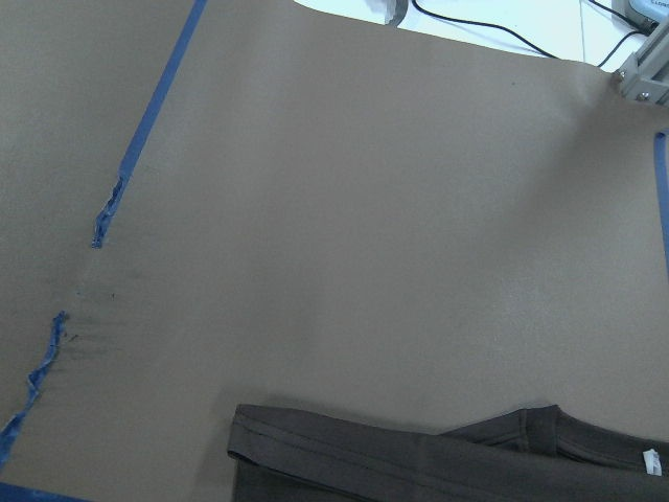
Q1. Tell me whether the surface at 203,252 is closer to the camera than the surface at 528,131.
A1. Yes

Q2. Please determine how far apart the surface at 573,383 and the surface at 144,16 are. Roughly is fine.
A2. The distance is about 43cm.

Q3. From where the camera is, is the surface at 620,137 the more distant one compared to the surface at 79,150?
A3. Yes

